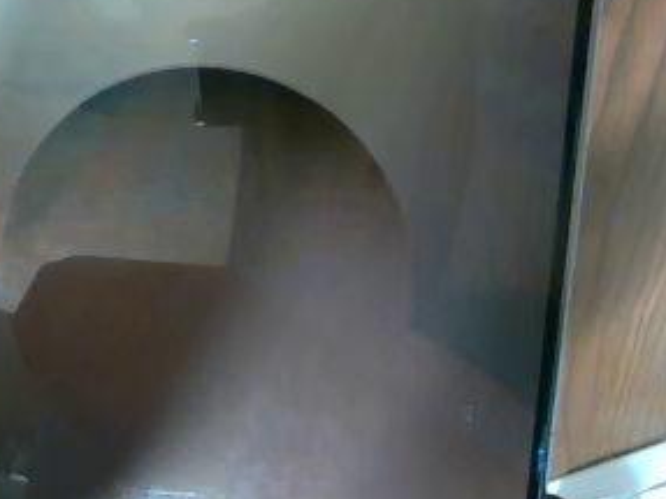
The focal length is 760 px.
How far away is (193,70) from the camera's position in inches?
2.89

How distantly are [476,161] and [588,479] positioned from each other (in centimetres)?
49.8

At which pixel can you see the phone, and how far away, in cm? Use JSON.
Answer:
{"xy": [226, 321], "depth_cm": 7.9}

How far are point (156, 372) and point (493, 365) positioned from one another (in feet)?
0.12

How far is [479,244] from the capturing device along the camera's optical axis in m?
0.08

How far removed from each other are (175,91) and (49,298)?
25 mm

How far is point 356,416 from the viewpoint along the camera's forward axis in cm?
8.3

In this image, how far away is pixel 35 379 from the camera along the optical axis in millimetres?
78

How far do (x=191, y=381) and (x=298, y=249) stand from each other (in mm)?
18

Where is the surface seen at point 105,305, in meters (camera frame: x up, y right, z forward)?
(-0.006, -0.024, 0.077)

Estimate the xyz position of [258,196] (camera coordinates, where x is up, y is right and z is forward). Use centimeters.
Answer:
(0.5, -0.8, 7.7)

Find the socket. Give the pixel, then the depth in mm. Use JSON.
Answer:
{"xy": [620, 479], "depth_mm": 522}

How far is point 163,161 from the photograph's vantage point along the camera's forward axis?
75mm

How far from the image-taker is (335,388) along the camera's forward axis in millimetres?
82

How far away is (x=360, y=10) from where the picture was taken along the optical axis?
74mm

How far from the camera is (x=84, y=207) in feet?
0.25
